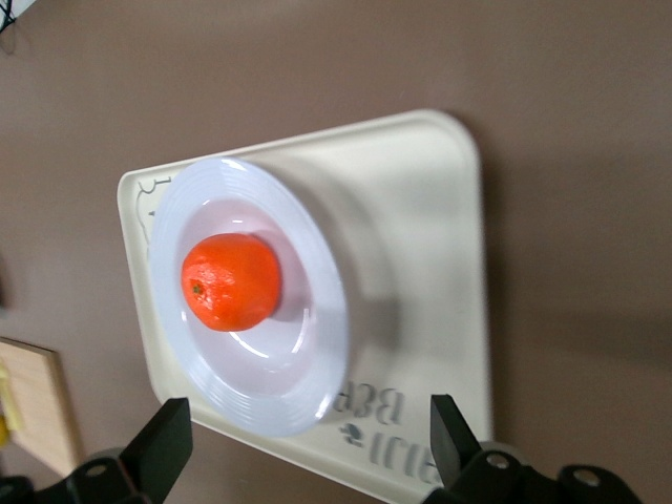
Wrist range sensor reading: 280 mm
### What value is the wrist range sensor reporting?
The wrist range sensor is reporting 280 mm.

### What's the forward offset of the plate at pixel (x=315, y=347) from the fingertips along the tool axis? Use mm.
144 mm ahead.

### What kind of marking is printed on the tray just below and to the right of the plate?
Lettering

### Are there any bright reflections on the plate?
Yes, there are bright glints of light on its glossy surface.

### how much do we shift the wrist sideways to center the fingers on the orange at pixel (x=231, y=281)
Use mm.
Close to 63 mm left.

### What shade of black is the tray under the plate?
Cream

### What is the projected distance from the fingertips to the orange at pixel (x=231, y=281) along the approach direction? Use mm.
Roughly 124 mm ahead of the tips.

